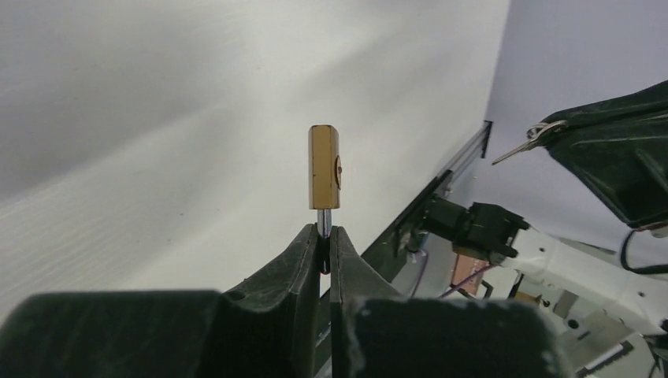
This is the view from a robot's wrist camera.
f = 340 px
Seen from the camera, the surface at x=224, y=54 lies at a depth of 8 inches.
Compared with the surface at x=307, y=338, the surface at x=75, y=112 is farther from the lens by 3 inches.
For the surface at x=589, y=313 versus the surface at x=76, y=285, the deeper object is the surface at x=589, y=313.
